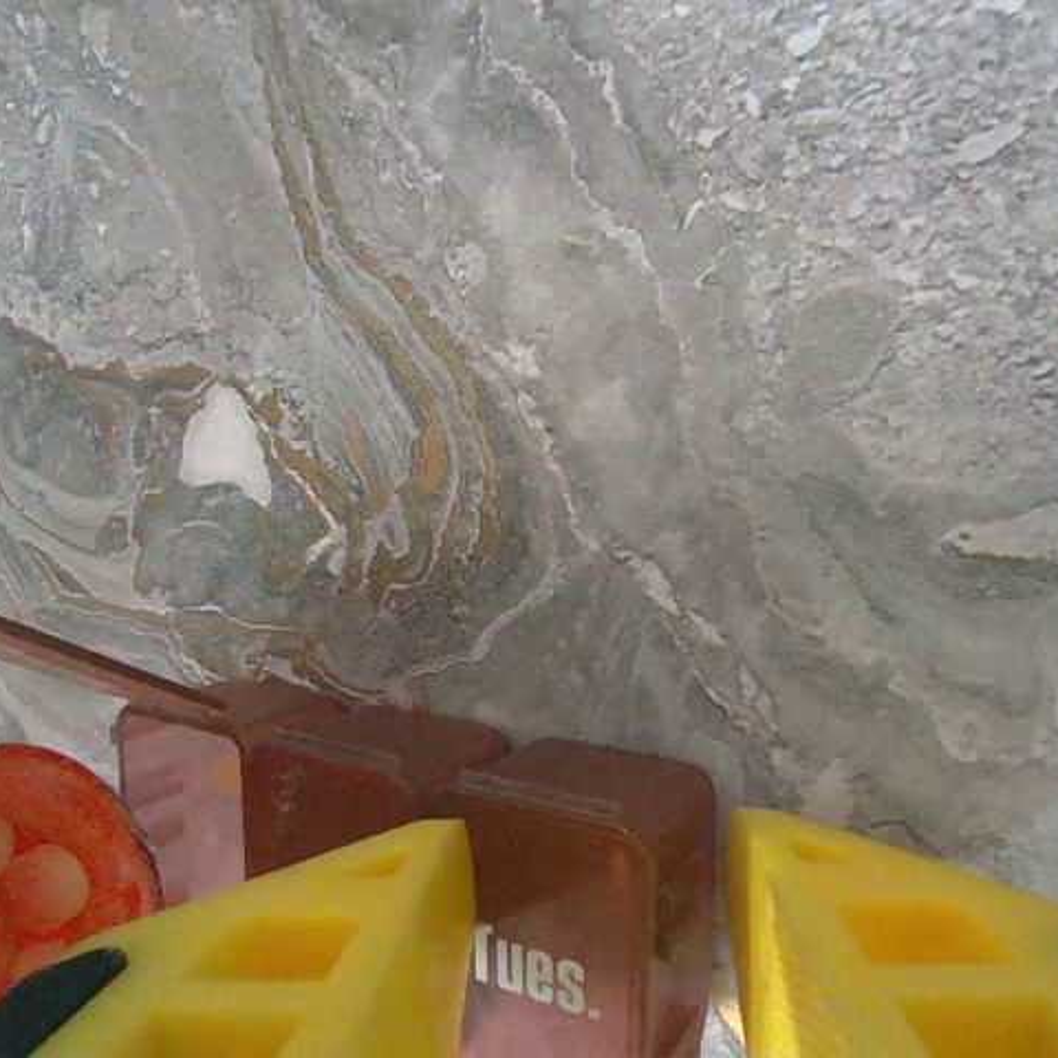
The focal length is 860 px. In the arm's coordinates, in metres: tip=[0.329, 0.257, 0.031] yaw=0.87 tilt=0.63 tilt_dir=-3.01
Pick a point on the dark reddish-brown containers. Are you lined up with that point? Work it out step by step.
Dark reddish-brown containers: at (578, 827)
Going straight down, the gripper lands at: (601, 855)
Gap right in the picture ≈ 0.000 m
Gap up in the picture ≈ 0.006 m
Picture right, in the arm's axes = (cos(yaw), sin(yaw)) = (cos(0.87), sin(0.87)) = (0.645, 0.764)
Picture up, in the arm's axes = (-sin(yaw), cos(yaw)) = (-0.764, 0.645)
Move = gap right · picture right + gap up · picture up = 0.000 · (0.645, 0.764) + 0.006 · (-0.764, 0.645) = (-0.005, 0.004) m
New position = tip + move = (0.329, 0.257) + (-0.005, 0.004) = (0.324, 0.261) m
Distance to move = √((-0.005)² + 0.004²) = 0.006 m
Lined up (within 0.02 m)? 0.006 < 0.02, so yes
